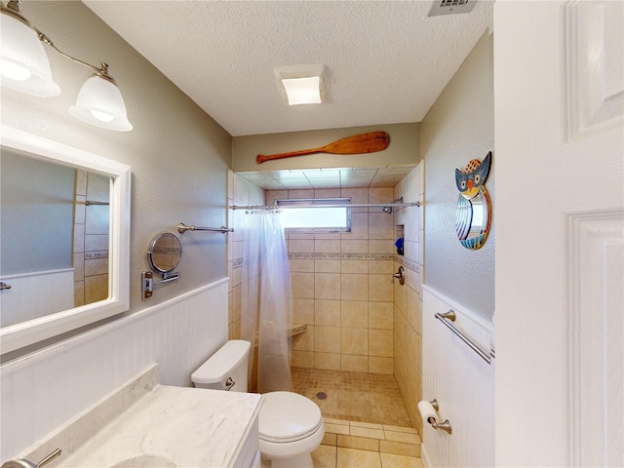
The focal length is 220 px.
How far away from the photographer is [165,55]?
0.98 m

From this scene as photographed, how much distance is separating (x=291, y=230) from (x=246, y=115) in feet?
4.30

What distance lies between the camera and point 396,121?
5.04ft

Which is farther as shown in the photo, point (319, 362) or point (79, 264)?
point (319, 362)

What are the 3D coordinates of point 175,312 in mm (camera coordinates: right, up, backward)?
(-731, -419, -1157)

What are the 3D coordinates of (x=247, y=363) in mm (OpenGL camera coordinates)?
(-462, -921, -1546)

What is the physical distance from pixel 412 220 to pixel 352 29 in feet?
4.21

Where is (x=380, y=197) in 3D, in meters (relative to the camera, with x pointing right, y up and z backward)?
(0.74, 0.40, -2.35)

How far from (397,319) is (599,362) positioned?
6.86 feet

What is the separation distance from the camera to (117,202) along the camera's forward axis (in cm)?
87

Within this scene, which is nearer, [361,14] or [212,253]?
[361,14]

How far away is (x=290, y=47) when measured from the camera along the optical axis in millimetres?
931

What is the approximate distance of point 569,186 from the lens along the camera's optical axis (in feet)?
0.95

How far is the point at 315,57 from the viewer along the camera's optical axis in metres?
0.98

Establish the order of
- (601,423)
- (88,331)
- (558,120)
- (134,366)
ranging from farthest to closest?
(134,366), (88,331), (558,120), (601,423)

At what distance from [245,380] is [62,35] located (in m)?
1.86

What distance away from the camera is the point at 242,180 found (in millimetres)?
1919

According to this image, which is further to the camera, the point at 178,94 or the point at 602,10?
the point at 178,94

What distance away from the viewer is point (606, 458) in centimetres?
25

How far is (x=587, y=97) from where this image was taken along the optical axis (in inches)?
10.9

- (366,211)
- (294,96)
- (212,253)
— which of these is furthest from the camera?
(366,211)

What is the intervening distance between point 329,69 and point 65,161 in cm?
110

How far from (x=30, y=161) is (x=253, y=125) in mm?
1178
